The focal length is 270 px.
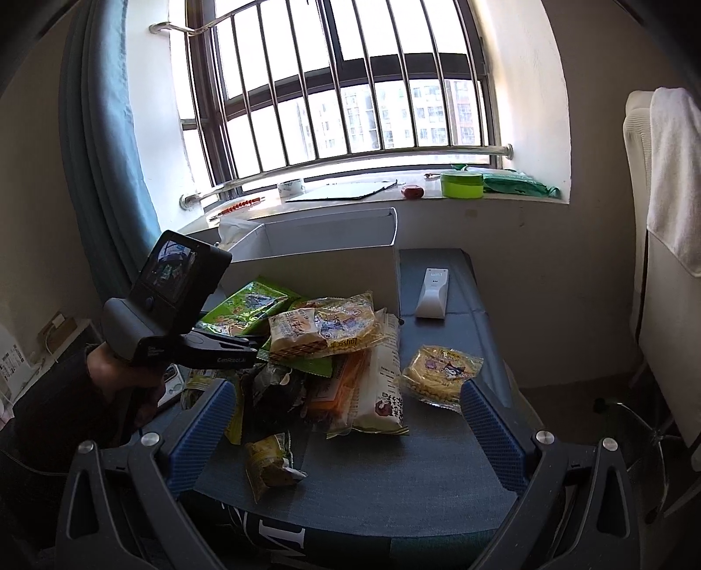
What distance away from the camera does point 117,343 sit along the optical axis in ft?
0.487

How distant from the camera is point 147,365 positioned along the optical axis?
0.519 ft

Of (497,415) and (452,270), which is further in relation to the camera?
(452,270)

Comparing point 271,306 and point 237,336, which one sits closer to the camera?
point 237,336

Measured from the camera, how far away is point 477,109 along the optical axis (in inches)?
28.99

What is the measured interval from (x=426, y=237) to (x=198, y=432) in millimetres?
600

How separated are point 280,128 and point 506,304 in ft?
3.293

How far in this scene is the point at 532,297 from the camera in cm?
60.6

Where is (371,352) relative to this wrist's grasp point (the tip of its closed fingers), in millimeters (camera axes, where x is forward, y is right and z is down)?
(166, 28, 17)

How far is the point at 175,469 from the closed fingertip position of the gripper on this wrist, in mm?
90

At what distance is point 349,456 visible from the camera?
0.766 feet

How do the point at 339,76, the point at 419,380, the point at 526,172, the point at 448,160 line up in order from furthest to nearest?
the point at 448,160 → the point at 339,76 → the point at 526,172 → the point at 419,380

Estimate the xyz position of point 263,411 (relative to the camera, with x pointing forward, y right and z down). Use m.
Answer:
(0.251, -0.084, 0.110)

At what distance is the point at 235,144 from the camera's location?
979mm

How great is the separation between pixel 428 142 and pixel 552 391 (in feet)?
3.533

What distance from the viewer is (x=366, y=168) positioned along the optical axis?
1.029 meters

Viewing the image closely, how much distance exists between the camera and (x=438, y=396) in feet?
0.806

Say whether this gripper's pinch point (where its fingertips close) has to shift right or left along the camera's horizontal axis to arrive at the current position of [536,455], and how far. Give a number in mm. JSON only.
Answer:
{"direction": "right", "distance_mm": 56}

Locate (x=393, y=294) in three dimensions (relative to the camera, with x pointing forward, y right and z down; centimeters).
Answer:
(36.5, 6.6, -1.3)

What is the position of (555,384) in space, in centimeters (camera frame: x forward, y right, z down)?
(77.2, 81.1, 31.3)

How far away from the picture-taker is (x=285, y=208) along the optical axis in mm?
680

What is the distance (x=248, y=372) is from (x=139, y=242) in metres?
0.628

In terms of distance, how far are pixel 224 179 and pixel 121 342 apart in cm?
110.9

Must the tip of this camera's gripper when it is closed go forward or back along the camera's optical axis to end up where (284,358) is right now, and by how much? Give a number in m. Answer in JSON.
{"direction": "forward", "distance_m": 0.125}

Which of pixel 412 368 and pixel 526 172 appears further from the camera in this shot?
pixel 526 172

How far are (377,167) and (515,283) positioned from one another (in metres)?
0.733

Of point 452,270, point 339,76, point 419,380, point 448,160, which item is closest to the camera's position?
point 419,380
